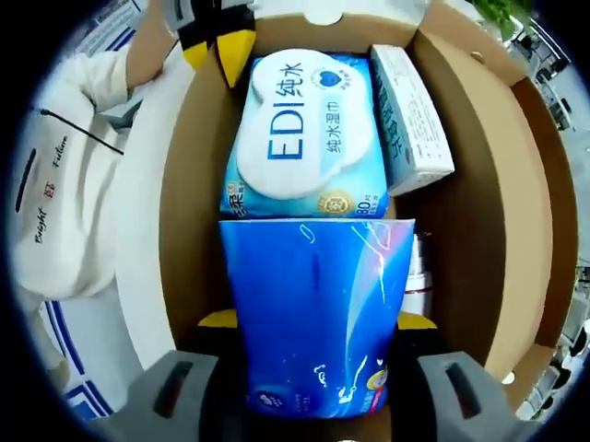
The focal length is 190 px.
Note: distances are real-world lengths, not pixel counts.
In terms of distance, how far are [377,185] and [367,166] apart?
1.2 centimetres

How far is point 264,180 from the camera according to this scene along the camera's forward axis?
90 millimetres

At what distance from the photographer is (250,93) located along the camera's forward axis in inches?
4.00

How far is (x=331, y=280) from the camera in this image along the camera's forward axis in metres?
0.075

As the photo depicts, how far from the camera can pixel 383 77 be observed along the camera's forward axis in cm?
10.2

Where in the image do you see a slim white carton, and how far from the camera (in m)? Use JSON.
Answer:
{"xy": [409, 121], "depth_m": 0.089}

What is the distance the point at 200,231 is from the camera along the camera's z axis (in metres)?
0.093

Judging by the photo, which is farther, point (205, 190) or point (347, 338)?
point (205, 190)

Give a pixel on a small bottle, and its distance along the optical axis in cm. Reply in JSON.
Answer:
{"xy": [416, 276], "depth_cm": 11.6}

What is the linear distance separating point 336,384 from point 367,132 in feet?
0.424

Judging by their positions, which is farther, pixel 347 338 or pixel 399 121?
pixel 399 121

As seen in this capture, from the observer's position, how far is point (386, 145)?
0.394ft

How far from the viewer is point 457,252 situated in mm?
92

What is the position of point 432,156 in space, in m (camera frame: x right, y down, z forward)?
(0.067, -0.037, 0.086)

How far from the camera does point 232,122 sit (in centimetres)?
12.8

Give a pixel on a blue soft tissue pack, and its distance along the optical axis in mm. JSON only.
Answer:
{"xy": [313, 313], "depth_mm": 75}

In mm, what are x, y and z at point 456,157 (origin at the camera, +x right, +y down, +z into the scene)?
(87, -39, 86)

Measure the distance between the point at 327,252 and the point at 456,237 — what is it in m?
0.083

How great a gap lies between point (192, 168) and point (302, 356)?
0.107 metres

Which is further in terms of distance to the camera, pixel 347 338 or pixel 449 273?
pixel 449 273
